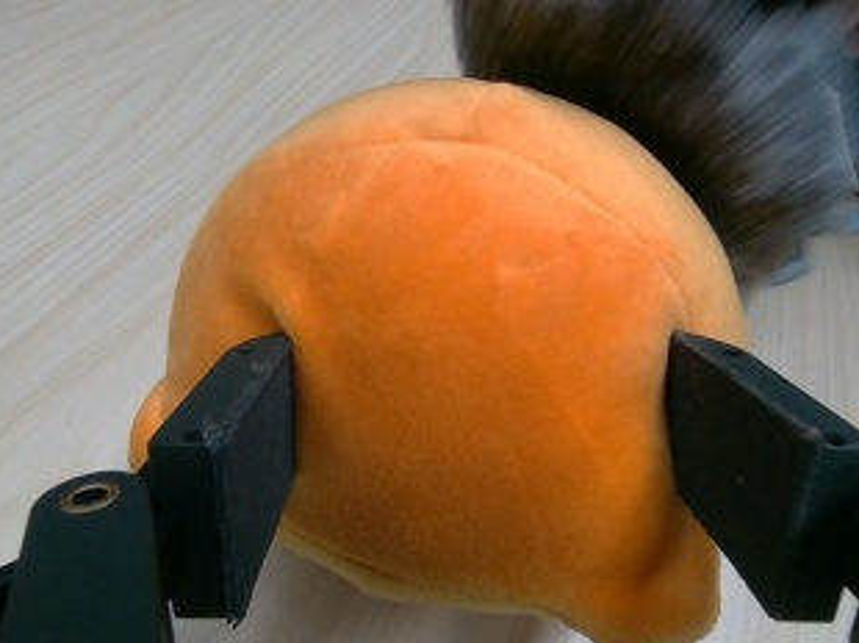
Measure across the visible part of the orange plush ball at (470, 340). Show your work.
True size ≈ 8.3 cm
Endpoints: (404, 598), (535, 94)
Size in pixels = √((535 - 404)² + (598 - 94)²) = 521 px
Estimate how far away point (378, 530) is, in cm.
9.1
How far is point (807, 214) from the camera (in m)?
0.136
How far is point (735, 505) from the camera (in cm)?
7.7
